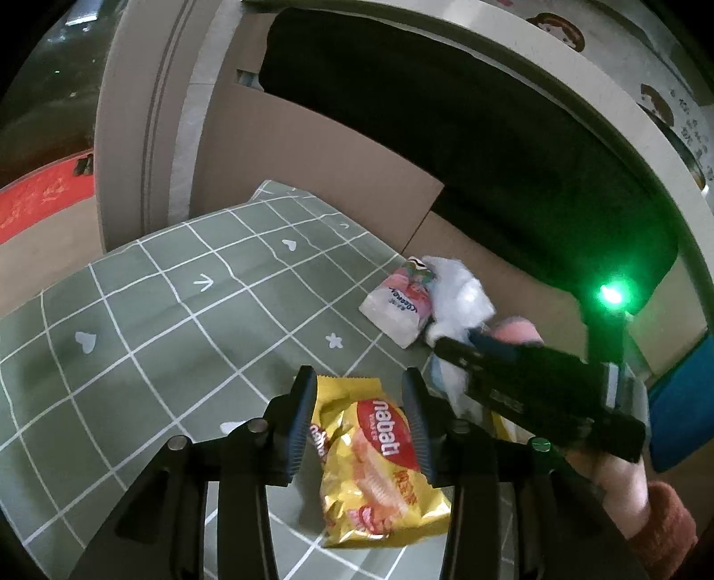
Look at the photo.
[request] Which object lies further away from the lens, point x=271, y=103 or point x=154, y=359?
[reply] point x=271, y=103
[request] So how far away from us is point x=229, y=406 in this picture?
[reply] around 13.0 centimetres
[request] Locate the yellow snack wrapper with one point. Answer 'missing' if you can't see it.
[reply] x=375, y=464
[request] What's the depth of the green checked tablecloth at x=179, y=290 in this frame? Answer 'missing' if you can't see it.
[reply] around 15.9 centimetres
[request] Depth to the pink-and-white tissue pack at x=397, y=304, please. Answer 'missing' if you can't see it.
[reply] around 22.9 centimetres
